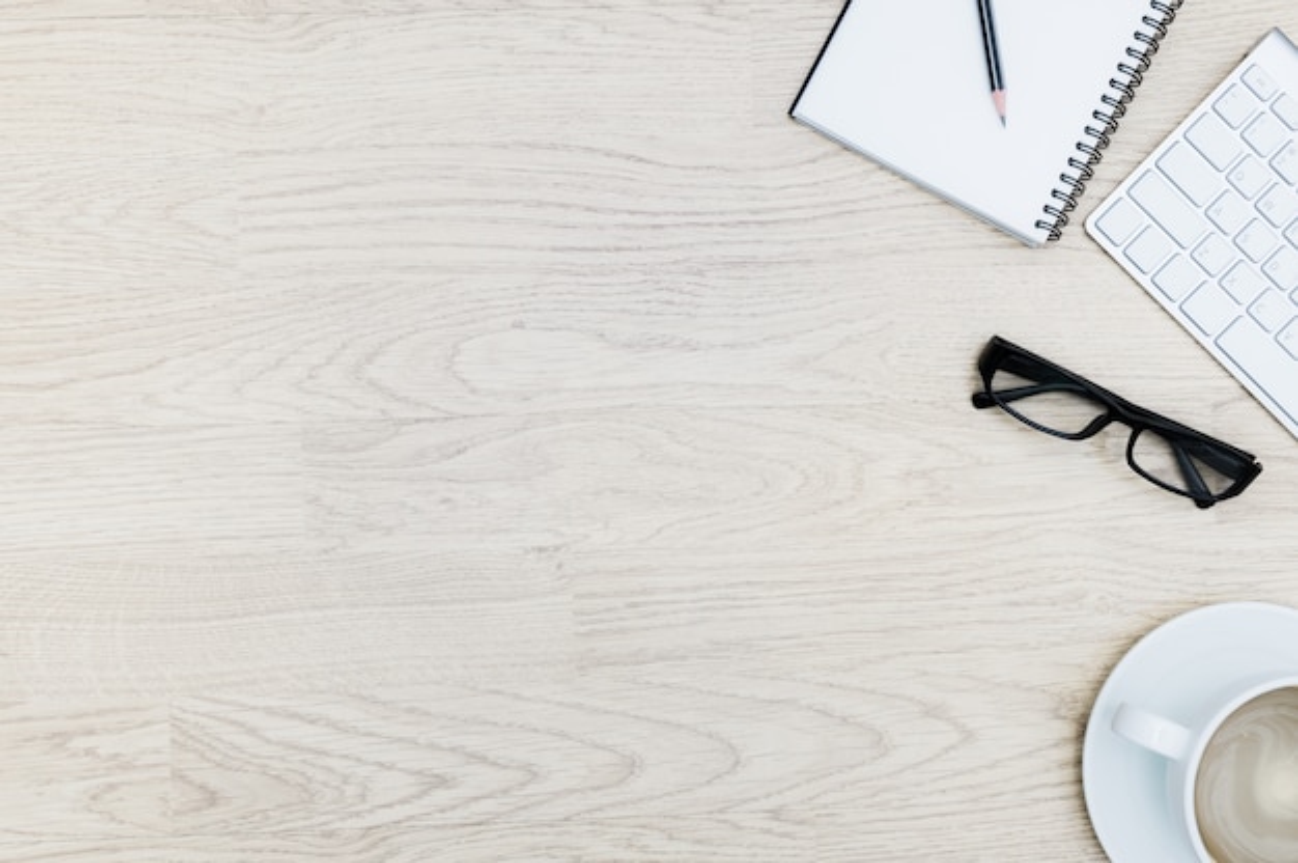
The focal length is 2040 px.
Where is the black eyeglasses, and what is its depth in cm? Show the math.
Pixel: (1102, 409)
Opposite edges: (979, 364), (1247, 486)
Size in pixels = √((1247 − 979)² + (486 − 364)²) = 294 px
Actual size ≈ 13.5 cm
Distance = focal length × actual size ÷ size in pixels = 2040 × 13.5 ÷ 294 = 93.7 cm
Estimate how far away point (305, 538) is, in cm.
93.3
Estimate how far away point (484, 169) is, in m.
0.940
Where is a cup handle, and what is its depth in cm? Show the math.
Pixel: (1151, 731)
Opposite edges: (1114, 714), (1189, 747)
Size in pixels = √((1189 − 1114)² + (747 − 714)²) = 82 px
Actual size ≈ 3.5 cm
Distance = focal length × actual size ÷ size in pixels = 2040 × 3.5 ÷ 82 = 87.1 cm
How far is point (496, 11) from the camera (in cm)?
94.2
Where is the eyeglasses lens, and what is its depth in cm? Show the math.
Pixel: (1046, 403)
Opposite edges: (992, 384), (1102, 415)
Size in pixels = √((1102 − 992)² + (415 − 384)²) = 114 px
Actual size ≈ 5.3 cm
Distance = focal length × actual size ÷ size in pixels = 2040 × 5.3 ÷ 114 = 94.8 cm
